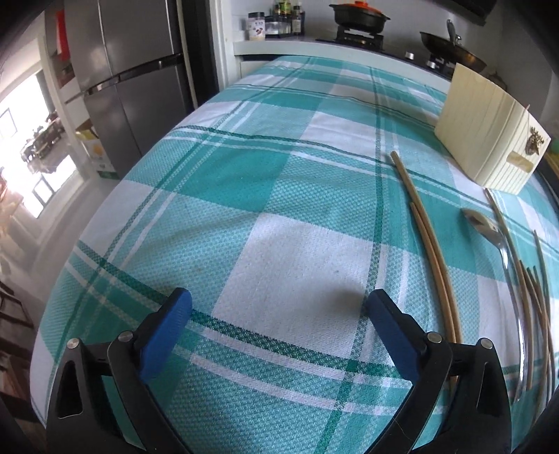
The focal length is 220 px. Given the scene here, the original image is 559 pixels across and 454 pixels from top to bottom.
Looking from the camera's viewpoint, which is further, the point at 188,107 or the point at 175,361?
the point at 188,107

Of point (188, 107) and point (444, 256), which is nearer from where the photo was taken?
point (444, 256)

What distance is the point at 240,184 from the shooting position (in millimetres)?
163

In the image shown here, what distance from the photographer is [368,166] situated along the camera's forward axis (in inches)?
7.04

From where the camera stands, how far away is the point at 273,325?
10.4 centimetres

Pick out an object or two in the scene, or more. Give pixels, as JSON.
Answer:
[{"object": "spoon", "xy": [484, 224]}]

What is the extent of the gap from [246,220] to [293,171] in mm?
61

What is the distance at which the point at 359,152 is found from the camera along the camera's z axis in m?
0.191

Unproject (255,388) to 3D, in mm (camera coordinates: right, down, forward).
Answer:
(-11, 76, 85)

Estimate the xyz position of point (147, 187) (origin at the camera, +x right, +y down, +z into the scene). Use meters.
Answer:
(-0.117, -0.040, 0.165)

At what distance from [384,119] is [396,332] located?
0.910ft

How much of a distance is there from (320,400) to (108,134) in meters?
1.464

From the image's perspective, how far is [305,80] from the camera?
0.333m

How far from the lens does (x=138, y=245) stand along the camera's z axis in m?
0.131

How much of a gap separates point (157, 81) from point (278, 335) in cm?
92.0

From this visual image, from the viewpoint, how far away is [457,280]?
113 mm

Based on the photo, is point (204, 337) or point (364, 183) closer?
point (204, 337)

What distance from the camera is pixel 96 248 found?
0.419ft
